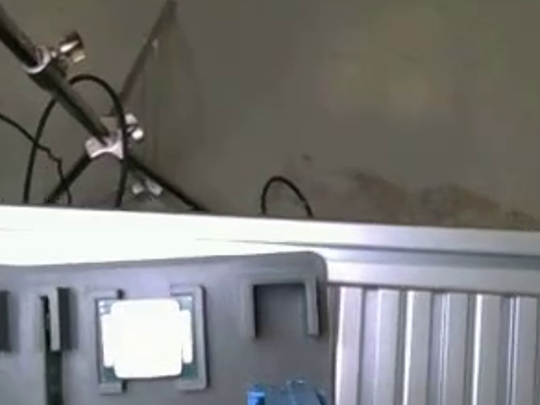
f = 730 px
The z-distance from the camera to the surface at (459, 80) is 132.7 cm.
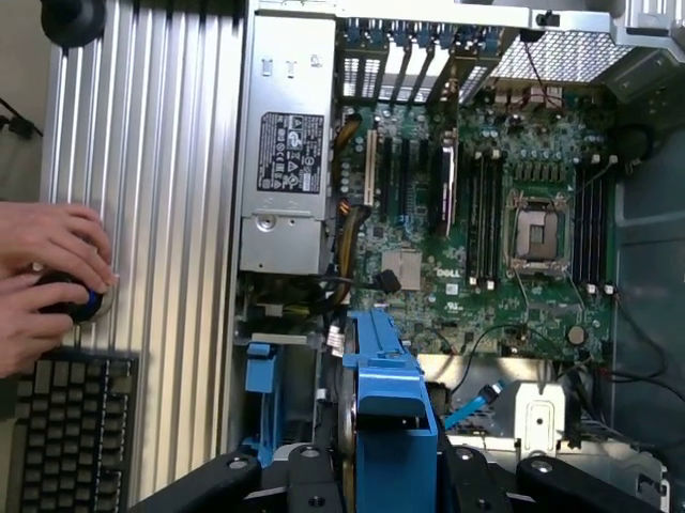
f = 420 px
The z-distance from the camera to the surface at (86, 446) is 46.1 cm.
